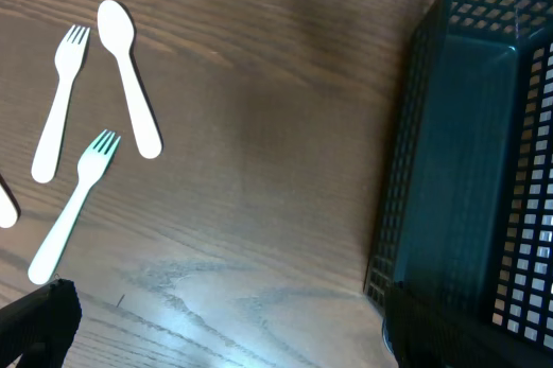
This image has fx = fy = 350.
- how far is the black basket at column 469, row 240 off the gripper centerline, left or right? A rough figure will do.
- 9 in to the right
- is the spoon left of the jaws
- Yes
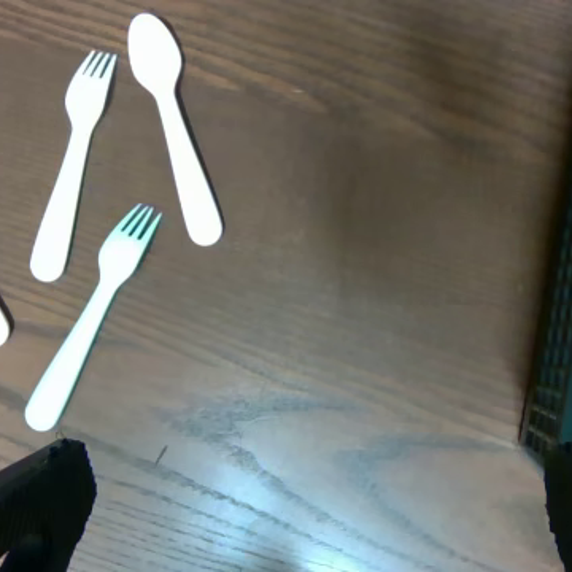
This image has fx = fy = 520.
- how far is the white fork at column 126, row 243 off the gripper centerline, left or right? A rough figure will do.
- 5 in to the left
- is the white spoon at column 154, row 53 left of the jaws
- Yes
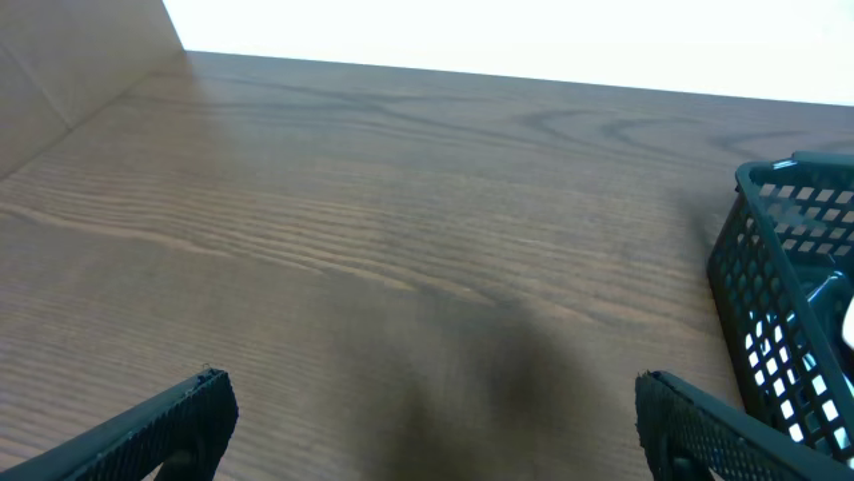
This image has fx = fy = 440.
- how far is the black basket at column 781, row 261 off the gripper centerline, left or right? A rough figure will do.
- 8 in to the right
